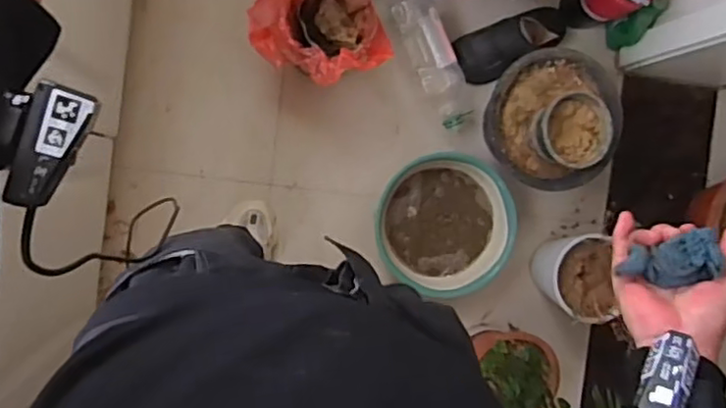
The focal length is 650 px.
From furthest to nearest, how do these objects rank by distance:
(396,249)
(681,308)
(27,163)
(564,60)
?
(396,249)
(564,60)
(681,308)
(27,163)

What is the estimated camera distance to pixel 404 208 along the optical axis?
144.3 cm

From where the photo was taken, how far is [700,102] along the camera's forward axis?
1.603m

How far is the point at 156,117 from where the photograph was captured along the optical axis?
140.4 cm

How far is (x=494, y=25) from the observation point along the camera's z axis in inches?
56.99

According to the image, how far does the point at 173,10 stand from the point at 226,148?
0.320 meters

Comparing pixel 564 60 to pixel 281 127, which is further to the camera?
pixel 281 127

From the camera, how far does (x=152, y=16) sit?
4.597ft

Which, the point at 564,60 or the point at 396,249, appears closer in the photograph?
the point at 564,60

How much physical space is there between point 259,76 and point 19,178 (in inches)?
44.86

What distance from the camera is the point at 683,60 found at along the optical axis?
1561 millimetres

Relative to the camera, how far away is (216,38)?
4.685 feet

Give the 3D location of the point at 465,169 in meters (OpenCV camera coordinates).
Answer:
(0.233, -0.079, 1.469)

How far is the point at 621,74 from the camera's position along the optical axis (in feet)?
5.117

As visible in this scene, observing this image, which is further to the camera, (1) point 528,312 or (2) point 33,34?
(1) point 528,312

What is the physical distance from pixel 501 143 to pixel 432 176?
203 millimetres

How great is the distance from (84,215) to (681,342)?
1109 mm

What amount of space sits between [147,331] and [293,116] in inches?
43.20

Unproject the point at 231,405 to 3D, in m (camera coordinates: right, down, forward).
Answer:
(-0.059, 0.089, 0.287)

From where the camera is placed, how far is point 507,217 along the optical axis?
1449 mm

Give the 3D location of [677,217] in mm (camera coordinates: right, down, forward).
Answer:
(772, 33, 1589)

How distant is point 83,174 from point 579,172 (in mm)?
973

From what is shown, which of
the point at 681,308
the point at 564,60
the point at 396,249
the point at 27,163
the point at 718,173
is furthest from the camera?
the point at 718,173
